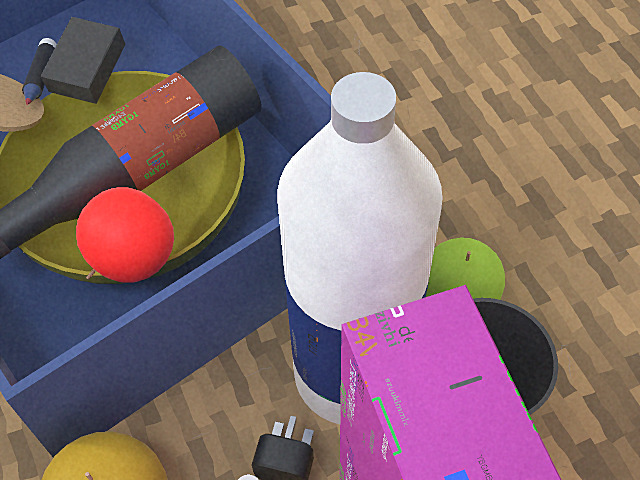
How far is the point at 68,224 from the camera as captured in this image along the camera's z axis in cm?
74.3

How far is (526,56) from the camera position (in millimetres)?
846

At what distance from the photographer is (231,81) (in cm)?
67.6

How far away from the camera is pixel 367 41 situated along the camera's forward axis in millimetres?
858

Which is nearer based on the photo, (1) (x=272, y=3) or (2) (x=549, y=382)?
(2) (x=549, y=382)

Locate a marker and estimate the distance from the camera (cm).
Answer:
(37, 69), 74.1 cm

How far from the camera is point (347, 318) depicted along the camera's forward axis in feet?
1.686

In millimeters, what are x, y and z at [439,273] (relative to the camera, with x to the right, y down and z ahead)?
(88, 25, 665)

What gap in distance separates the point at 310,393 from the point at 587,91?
0.393m

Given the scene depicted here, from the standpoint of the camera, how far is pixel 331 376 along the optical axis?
1.935 ft

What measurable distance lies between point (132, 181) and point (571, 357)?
353mm

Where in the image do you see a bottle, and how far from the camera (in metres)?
(352,230), 0.452 metres

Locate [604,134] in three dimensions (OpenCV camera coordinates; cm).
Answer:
(24.9, -9.3, 79.6)

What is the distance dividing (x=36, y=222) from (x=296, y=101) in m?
0.216

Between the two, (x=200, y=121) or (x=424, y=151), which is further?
(x=424, y=151)

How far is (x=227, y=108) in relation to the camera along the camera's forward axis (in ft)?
2.227

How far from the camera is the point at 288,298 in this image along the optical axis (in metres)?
0.557

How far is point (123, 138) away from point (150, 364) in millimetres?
163

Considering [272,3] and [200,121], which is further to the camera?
[272,3]
